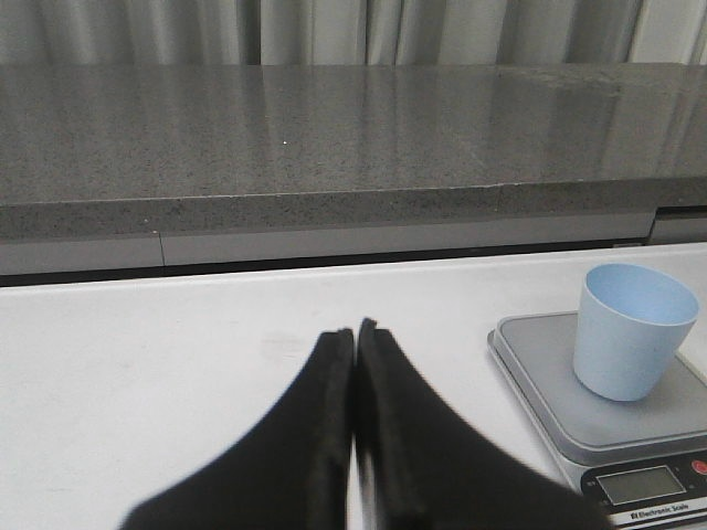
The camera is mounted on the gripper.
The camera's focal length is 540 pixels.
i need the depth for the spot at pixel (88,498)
The camera is 366 millimeters from the spot at pixel (88,498).
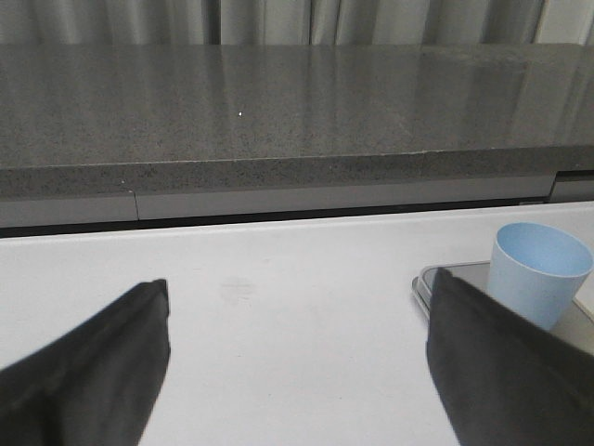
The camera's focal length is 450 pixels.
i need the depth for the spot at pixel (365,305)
The camera is 486 millimeters from the spot at pixel (365,305).
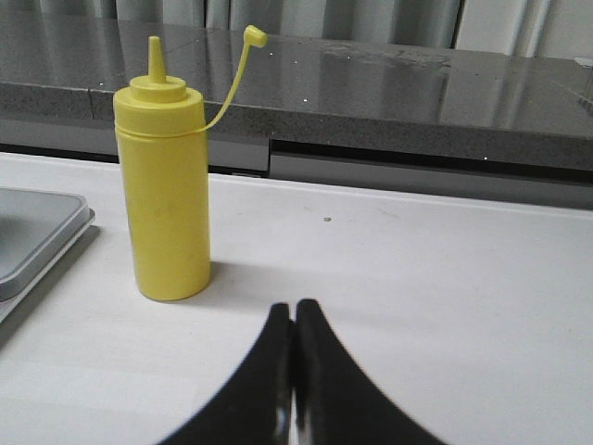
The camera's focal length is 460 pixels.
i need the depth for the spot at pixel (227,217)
The camera is 508 millimeters from the spot at pixel (227,217).
